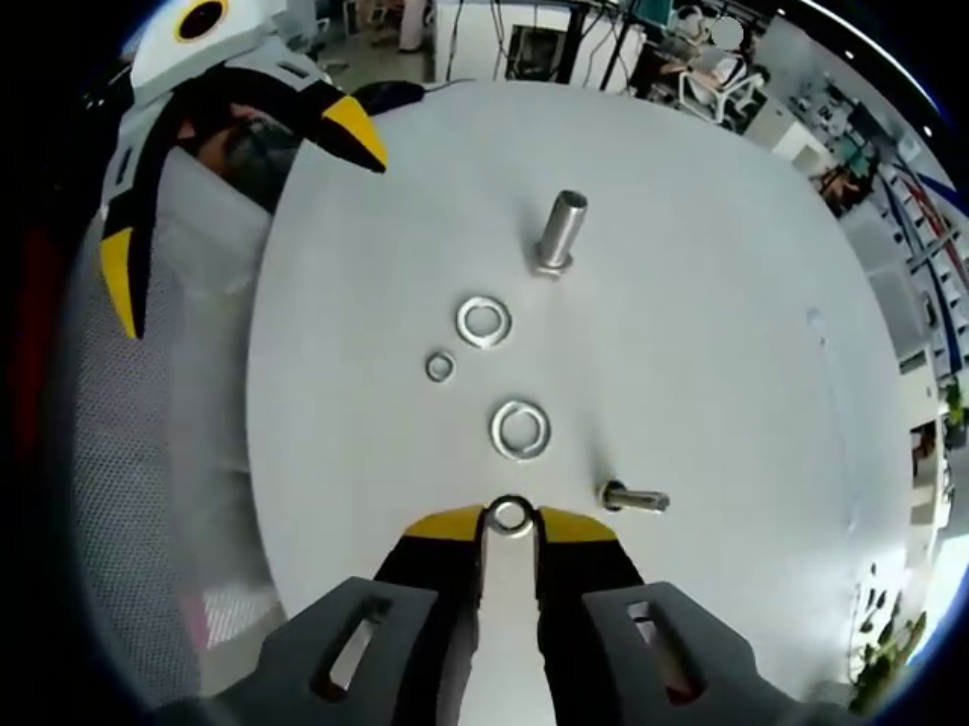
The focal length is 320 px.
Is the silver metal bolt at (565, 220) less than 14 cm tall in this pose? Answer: yes
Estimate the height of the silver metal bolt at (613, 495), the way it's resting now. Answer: 5.9 cm
